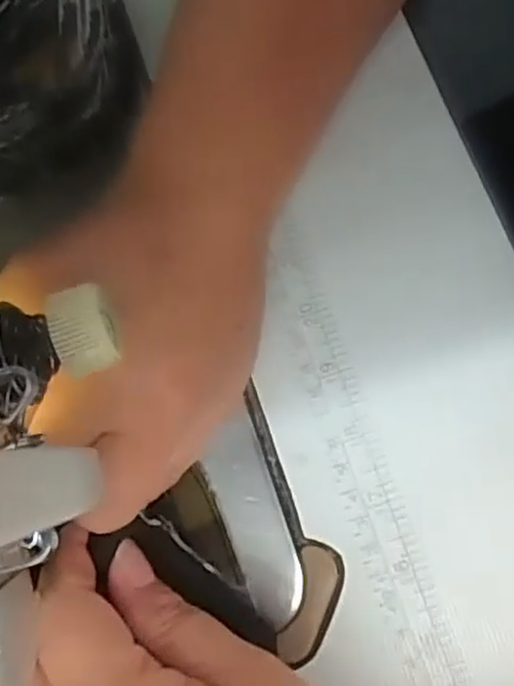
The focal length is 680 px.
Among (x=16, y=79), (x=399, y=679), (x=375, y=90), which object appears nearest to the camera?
(x=16, y=79)

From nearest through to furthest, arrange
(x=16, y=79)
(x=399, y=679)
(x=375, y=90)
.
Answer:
(x=16, y=79) → (x=399, y=679) → (x=375, y=90)

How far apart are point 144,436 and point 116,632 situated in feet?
0.182

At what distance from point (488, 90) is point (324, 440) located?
13.46 inches

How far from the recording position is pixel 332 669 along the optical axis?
0.851 ft

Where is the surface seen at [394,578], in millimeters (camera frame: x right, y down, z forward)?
(50, 85, 263)

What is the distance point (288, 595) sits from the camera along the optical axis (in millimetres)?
265

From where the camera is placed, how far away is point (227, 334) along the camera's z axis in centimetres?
22.3

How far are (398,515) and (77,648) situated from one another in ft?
0.408

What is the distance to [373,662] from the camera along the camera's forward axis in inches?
10.23

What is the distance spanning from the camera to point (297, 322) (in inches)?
10.93

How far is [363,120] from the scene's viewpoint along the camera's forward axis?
287 millimetres

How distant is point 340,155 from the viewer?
0.944 feet

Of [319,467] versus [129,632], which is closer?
[129,632]

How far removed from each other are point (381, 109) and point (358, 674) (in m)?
0.221

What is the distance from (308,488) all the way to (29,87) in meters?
0.176

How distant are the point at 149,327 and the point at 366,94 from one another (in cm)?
15.0

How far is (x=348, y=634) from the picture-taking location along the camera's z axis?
261mm

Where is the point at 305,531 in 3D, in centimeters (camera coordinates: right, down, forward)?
(1.8, 7.0, 26.9)

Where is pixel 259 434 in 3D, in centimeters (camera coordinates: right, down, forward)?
(0.1, 3.5, 27.5)

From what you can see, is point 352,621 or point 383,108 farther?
point 383,108

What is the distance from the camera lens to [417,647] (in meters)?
0.260
